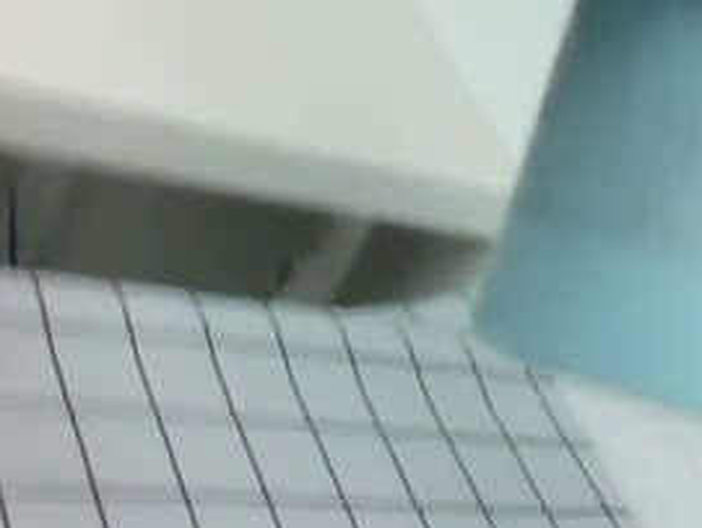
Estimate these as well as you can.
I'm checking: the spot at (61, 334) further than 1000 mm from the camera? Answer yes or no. no
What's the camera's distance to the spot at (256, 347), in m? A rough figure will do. ~0.73 m
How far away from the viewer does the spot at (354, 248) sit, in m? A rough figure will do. ~0.86 m
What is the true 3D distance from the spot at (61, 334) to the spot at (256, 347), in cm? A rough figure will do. ~10 cm
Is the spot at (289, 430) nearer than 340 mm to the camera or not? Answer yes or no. no
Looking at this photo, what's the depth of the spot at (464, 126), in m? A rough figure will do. ~0.90 m
